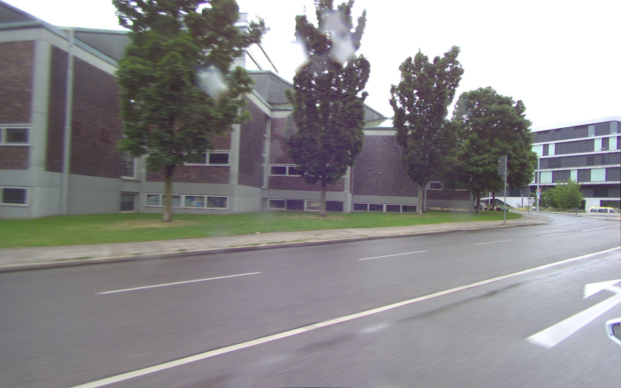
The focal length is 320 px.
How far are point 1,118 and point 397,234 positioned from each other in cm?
2006

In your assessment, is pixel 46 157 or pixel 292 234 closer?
pixel 292 234

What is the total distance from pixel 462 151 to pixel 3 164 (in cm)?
3284

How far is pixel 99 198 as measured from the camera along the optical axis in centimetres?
1917

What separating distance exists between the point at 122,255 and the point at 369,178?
1100 inches

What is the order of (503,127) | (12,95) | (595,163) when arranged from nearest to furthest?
1. (12,95)
2. (503,127)
3. (595,163)

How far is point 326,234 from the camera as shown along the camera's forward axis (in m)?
13.1

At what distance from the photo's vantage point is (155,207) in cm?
2213

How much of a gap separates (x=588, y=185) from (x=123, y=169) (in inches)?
3891

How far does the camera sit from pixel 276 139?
2818cm

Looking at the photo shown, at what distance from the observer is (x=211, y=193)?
70.4ft

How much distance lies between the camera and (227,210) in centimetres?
2126

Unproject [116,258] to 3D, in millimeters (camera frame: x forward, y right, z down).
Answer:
(8251, -5085, 1553)

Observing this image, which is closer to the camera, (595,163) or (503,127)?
(503,127)

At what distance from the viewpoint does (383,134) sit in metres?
33.6

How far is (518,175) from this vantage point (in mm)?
31353

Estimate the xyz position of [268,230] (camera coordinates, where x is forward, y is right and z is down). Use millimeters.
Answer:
(13572, -1905, 1400)

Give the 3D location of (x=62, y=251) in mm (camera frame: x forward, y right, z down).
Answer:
(8522, -6710, 1425)

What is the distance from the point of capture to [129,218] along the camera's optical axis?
16461 millimetres

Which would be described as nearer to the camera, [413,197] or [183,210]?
[183,210]

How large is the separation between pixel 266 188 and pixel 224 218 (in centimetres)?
1083

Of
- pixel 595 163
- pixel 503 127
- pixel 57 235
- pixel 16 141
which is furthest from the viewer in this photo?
pixel 595 163

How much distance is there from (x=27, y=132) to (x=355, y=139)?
62.2 ft
